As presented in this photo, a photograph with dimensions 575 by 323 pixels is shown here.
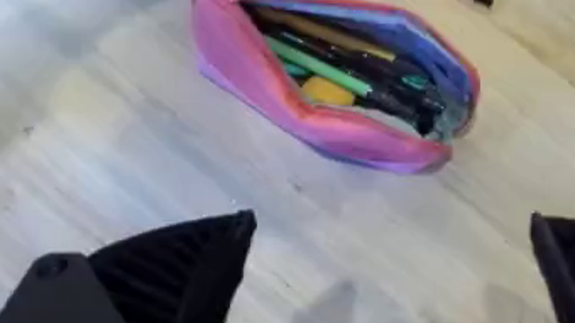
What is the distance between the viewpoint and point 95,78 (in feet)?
1.738

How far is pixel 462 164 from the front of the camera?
19.16 inches

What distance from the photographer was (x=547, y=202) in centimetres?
47.3

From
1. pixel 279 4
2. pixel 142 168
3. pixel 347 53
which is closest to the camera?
pixel 279 4

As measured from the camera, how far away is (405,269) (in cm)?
47.7

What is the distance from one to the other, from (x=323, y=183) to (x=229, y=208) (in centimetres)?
7.7

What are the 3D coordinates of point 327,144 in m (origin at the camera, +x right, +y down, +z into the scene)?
(0.029, -0.012, 0.445)

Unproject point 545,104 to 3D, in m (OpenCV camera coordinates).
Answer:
(0.213, -0.048, 0.488)

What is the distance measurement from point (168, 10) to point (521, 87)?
0.983 ft

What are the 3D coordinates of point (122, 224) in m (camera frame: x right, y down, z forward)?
(-0.126, 0.049, 0.506)

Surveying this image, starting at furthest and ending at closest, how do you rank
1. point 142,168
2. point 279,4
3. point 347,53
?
point 142,168 → point 347,53 → point 279,4

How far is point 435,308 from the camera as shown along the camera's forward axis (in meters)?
0.469

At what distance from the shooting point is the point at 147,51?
0.530 m

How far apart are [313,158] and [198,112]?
10.0cm

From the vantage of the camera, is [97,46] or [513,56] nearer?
[513,56]

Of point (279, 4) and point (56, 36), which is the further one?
point (56, 36)

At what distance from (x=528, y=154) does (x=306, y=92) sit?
0.186 m

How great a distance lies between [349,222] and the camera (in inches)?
19.22

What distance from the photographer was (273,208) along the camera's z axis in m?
0.496

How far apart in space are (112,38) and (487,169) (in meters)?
0.324

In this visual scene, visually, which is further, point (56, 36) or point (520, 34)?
point (56, 36)

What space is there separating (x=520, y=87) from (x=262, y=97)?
21.2 centimetres

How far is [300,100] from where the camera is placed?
0.435 metres
